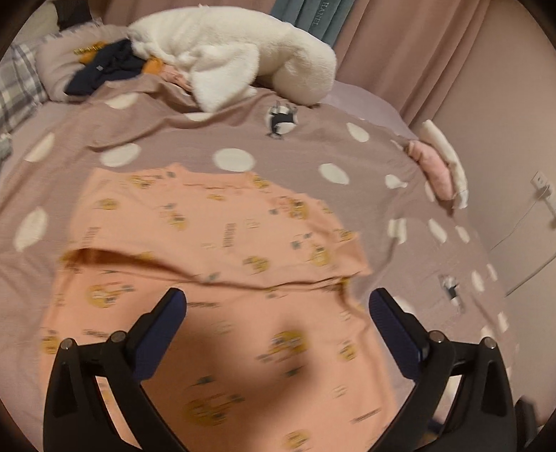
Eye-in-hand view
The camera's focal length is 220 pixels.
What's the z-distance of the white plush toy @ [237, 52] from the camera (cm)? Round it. 33
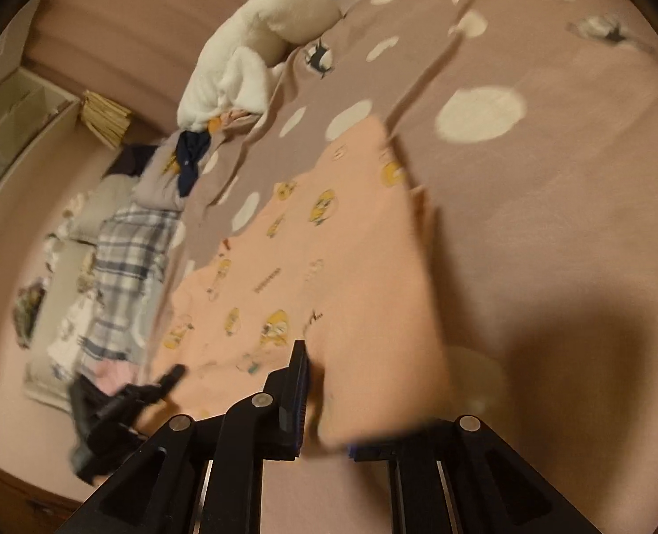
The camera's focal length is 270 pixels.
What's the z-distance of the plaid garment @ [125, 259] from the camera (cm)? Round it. 69
